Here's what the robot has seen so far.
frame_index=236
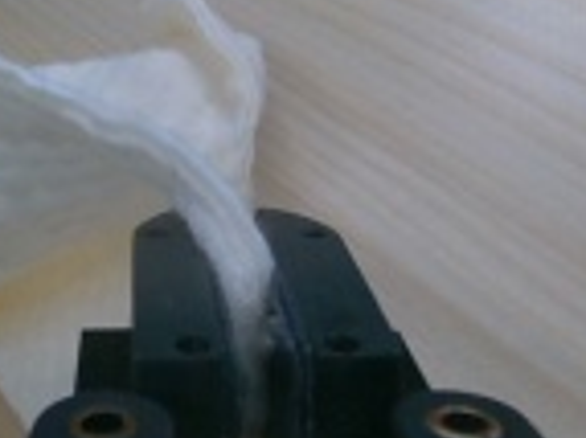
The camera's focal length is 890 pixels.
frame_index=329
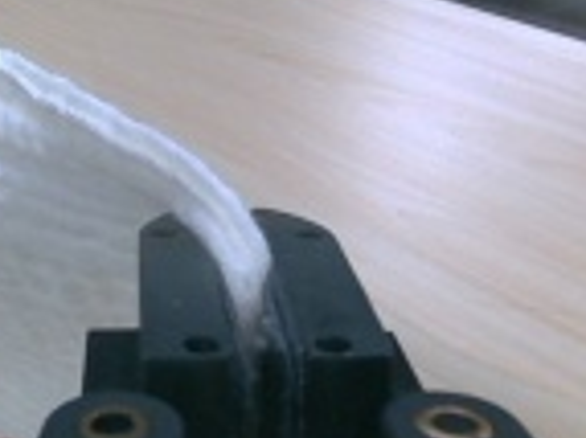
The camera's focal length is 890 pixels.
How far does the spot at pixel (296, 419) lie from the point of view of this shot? It's 81 mm away.
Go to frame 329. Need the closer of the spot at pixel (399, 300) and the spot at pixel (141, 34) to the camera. The nearer one is the spot at pixel (399, 300).
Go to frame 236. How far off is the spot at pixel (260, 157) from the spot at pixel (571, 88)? Around 85 mm, point to point.
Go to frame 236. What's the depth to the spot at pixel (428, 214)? Somewhere near 225 mm.
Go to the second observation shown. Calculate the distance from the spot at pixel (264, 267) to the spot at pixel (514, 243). Roughly 318 mm.
